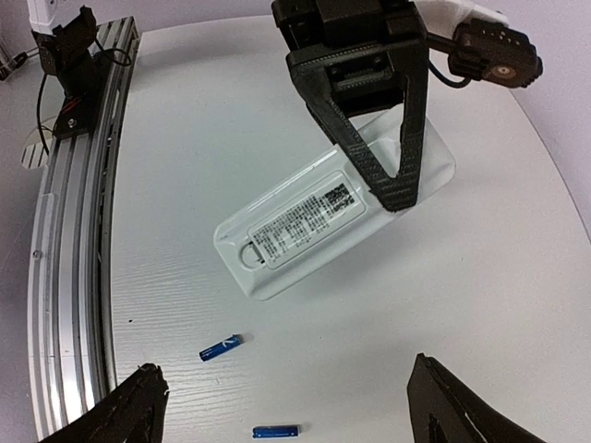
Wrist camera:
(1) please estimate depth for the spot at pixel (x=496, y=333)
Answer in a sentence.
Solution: In this image, the depth of the spot at pixel (x=496, y=333) is roughly 30.4 cm.
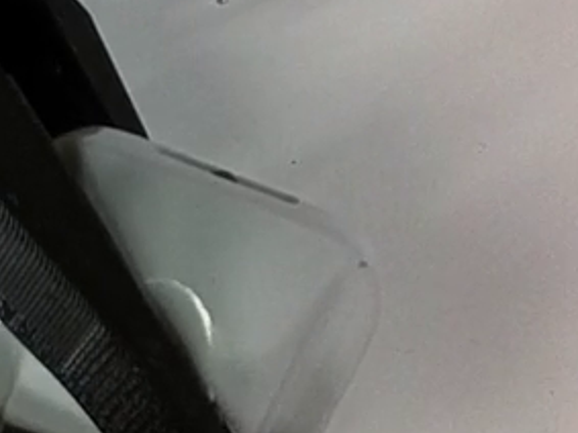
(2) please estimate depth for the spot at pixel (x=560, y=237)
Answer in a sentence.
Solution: In this image, the depth of the spot at pixel (x=560, y=237) is roughly 26.0 cm.
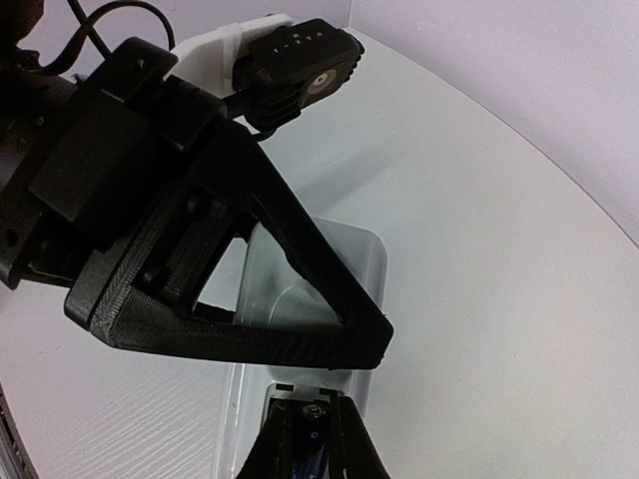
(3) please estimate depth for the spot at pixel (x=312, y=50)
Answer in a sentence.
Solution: In this image, the depth of the spot at pixel (x=312, y=50) is roughly 11.2 cm.
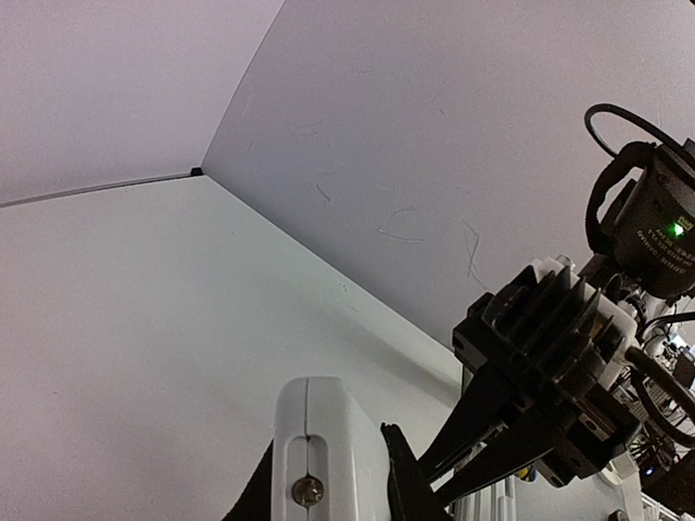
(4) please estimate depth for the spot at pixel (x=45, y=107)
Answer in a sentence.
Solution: In this image, the depth of the spot at pixel (x=45, y=107) is roughly 38.4 cm.
